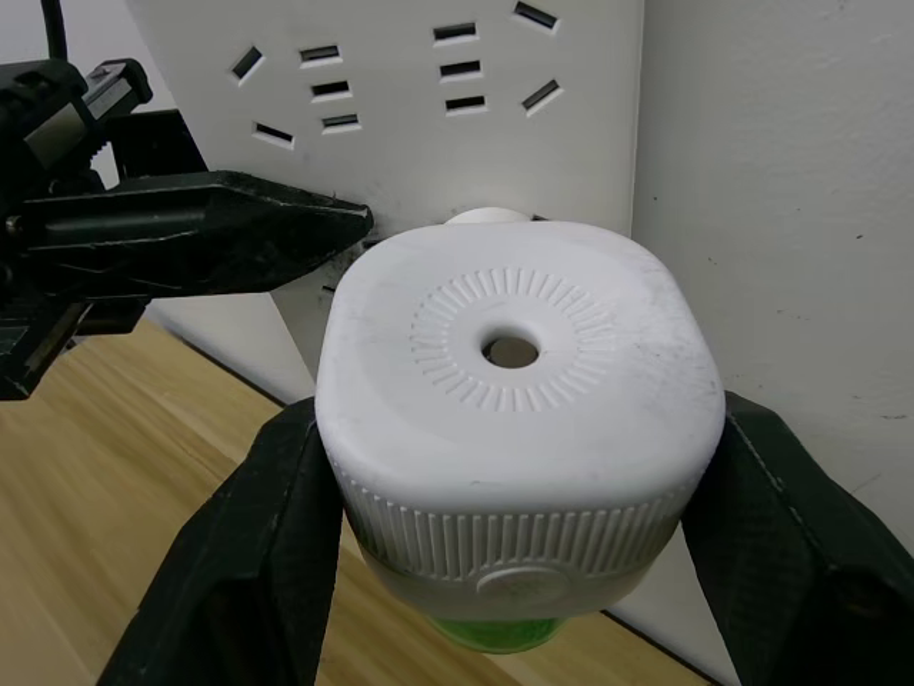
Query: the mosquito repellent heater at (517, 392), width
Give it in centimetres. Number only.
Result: 5.4
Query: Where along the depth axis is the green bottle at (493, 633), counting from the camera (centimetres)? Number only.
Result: 9.2
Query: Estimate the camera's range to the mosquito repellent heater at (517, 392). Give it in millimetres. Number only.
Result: 73
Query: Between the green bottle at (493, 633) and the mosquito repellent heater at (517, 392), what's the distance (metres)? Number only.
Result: 0.046
